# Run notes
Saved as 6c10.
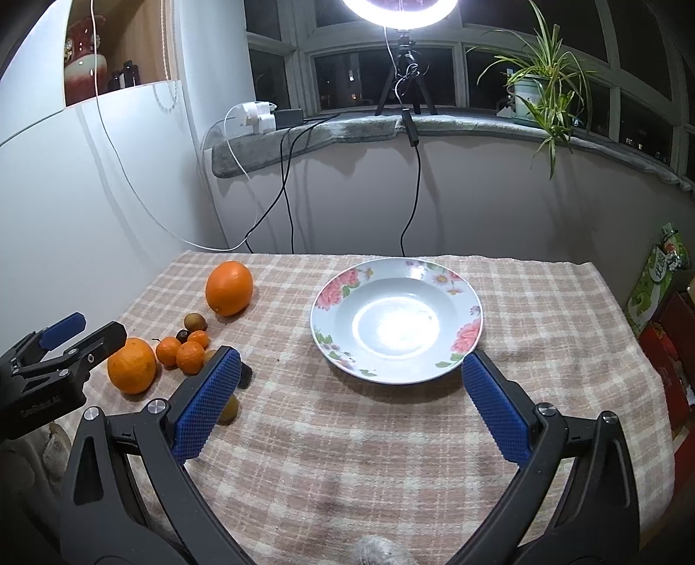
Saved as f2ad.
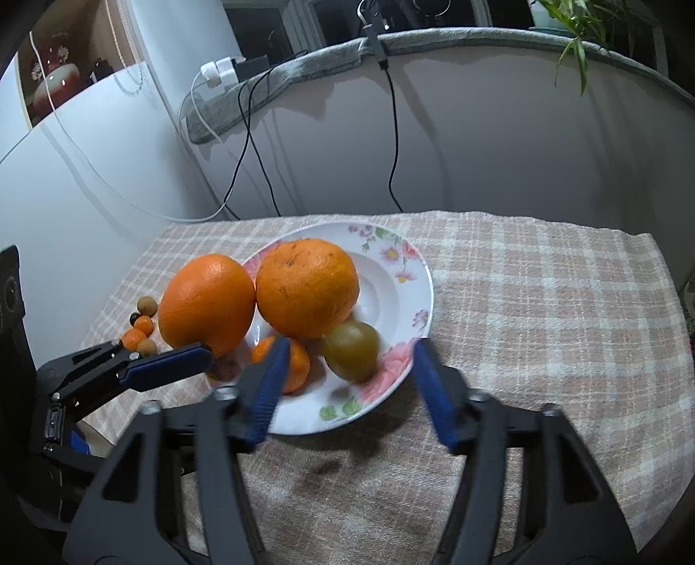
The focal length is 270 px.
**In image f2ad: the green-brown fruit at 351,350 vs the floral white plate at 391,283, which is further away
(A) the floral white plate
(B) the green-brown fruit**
(A)

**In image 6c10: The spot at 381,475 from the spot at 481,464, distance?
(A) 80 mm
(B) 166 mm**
(A)

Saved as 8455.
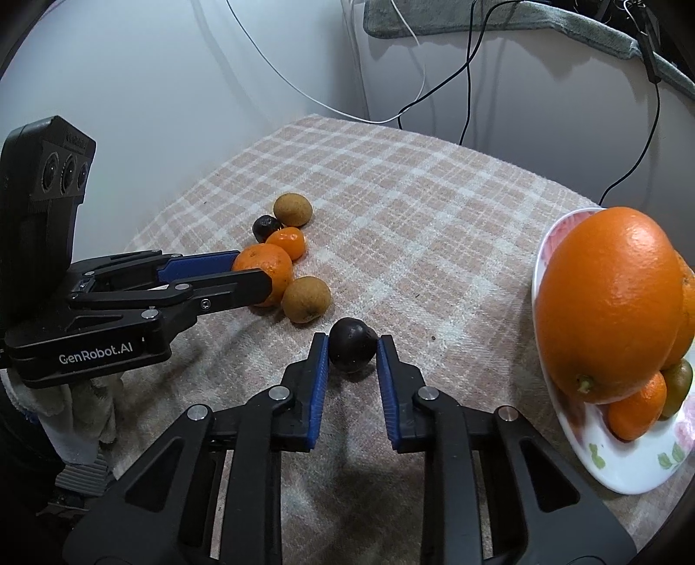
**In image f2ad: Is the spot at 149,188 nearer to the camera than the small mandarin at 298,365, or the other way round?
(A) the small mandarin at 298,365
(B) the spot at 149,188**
(A)

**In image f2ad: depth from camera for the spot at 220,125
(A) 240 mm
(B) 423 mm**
(B)

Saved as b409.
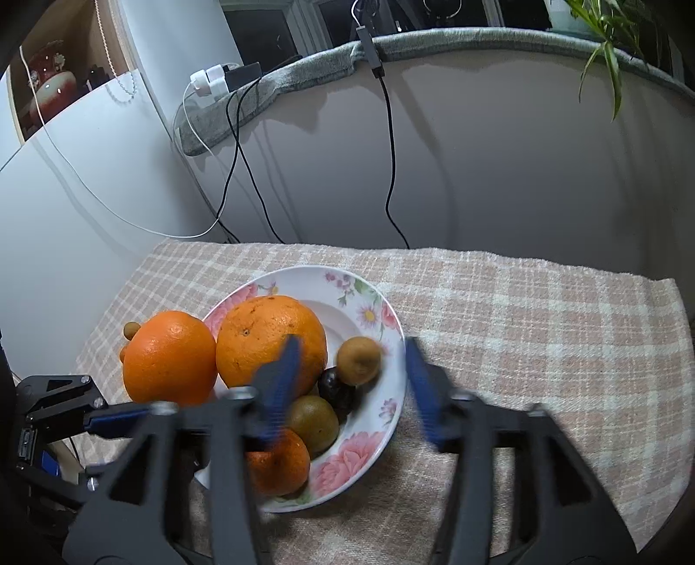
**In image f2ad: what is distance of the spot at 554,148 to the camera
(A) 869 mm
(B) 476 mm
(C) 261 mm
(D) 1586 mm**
(C)

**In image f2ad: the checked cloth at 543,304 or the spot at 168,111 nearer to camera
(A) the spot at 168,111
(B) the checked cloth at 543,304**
(B)

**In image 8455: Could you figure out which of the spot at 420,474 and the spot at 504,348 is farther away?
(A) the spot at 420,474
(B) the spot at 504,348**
(B)

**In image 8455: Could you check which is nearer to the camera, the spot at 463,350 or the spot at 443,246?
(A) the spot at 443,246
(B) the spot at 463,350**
(B)

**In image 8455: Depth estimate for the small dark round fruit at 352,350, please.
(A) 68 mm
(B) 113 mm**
(B)

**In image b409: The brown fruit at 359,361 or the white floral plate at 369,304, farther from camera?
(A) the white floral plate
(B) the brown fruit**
(A)

